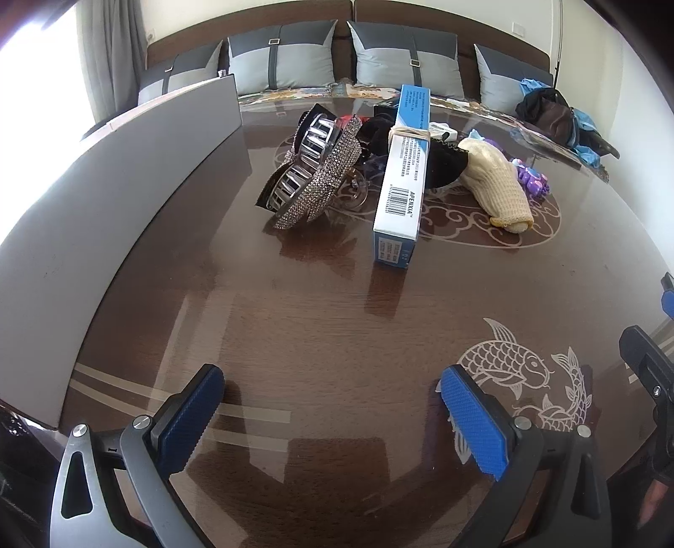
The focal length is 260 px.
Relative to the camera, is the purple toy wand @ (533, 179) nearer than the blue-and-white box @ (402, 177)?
no

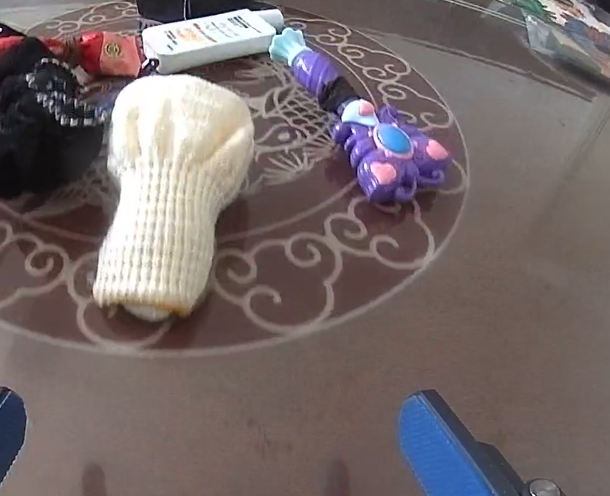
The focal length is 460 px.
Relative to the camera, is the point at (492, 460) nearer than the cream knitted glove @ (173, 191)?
yes

